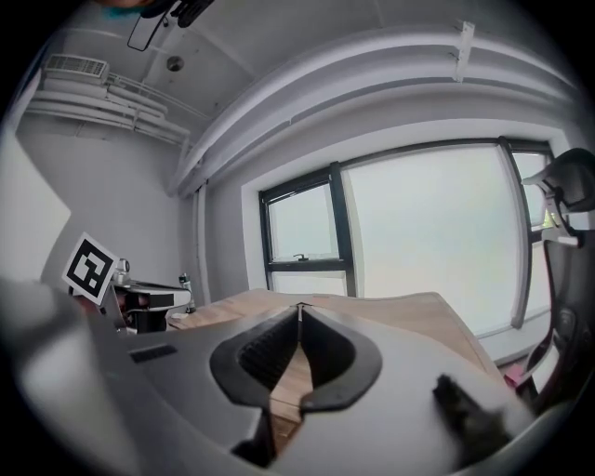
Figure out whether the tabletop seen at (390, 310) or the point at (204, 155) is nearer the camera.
tabletop seen at (390, 310)
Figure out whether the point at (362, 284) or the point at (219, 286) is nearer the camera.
point at (362, 284)
